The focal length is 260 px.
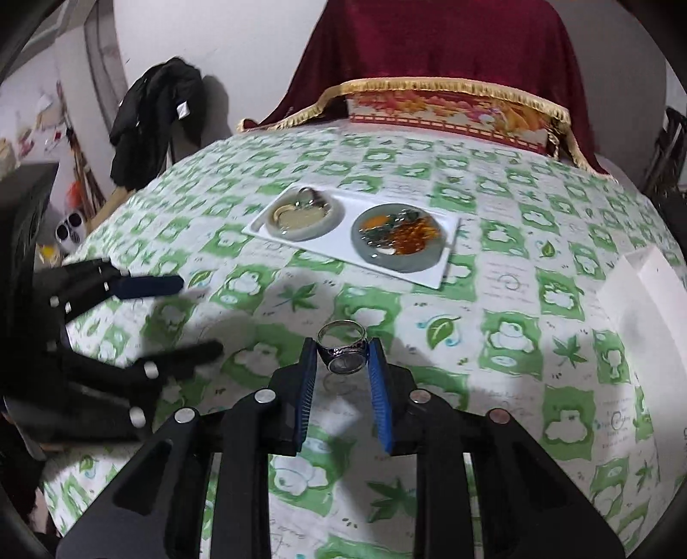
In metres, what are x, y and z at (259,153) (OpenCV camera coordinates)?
(-0.135, -0.210, 0.385)

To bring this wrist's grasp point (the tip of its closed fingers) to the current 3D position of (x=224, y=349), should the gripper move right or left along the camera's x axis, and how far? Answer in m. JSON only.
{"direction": "left", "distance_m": 0.075}

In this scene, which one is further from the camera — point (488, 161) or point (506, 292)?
point (488, 161)

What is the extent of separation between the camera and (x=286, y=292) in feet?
0.593

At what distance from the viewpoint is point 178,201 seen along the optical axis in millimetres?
312

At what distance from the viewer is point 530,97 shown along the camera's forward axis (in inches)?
10.53

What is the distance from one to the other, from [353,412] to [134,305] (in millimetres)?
208

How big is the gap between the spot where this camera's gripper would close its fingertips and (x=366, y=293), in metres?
0.055

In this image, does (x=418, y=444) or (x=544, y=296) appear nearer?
(x=418, y=444)

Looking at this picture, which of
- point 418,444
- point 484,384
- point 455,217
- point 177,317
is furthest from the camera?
point 455,217

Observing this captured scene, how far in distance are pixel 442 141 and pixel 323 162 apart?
0.194 metres

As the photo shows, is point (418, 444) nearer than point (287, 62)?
Yes

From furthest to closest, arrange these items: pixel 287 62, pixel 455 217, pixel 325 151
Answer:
pixel 287 62
pixel 325 151
pixel 455 217

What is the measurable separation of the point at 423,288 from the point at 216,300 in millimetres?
149

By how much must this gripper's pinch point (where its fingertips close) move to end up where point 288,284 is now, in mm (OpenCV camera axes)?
(-38, -34, 56)

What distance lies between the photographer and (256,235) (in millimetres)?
226

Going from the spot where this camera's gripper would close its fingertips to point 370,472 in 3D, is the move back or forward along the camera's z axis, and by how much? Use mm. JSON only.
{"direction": "back", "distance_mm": 29}

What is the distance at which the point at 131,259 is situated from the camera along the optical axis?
9.19 inches

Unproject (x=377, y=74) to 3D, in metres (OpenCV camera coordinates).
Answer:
(0.066, -0.376, 0.370)

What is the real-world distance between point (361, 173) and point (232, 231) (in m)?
0.153

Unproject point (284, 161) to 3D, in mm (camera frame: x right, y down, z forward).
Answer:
(-80, -168, 341)

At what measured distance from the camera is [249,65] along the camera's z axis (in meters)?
0.657

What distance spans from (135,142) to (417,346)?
1119 mm

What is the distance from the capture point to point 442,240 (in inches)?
7.43

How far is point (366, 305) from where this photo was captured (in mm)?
167

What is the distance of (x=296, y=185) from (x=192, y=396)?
22.6 centimetres

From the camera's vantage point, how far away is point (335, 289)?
17.9 centimetres
